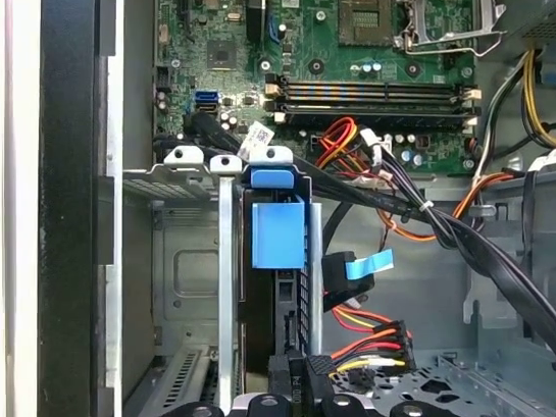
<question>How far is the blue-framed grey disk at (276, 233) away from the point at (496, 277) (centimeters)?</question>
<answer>12.8 cm</answer>
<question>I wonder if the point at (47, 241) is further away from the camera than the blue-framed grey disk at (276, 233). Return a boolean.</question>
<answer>false</answer>
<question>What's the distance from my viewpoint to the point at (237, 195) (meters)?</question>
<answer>0.166 m</answer>
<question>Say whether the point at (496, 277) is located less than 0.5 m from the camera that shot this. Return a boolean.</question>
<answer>true</answer>
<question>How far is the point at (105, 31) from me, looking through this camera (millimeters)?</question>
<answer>147 mm</answer>
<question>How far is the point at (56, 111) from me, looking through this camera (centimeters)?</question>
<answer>14.0 cm</answer>
